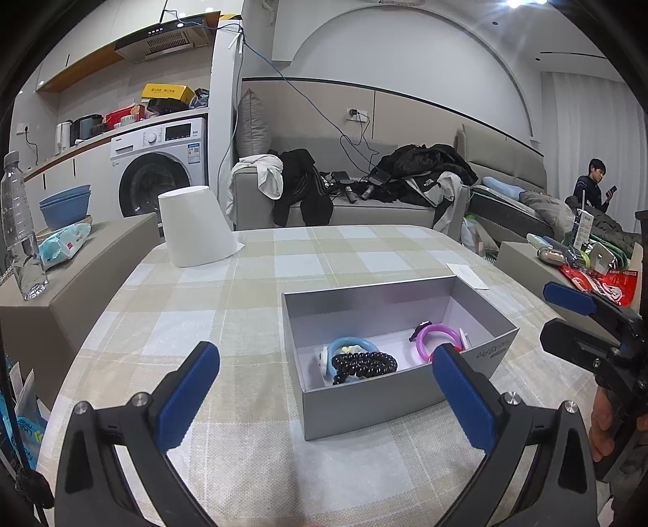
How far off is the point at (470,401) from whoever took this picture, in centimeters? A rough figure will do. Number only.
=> 7
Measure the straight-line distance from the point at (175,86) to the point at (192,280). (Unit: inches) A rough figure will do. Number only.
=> 54
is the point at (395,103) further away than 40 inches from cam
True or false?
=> True
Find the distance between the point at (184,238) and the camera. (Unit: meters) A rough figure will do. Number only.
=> 0.34
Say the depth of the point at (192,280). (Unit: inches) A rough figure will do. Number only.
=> 13
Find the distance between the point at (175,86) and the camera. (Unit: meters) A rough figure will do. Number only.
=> 0.90
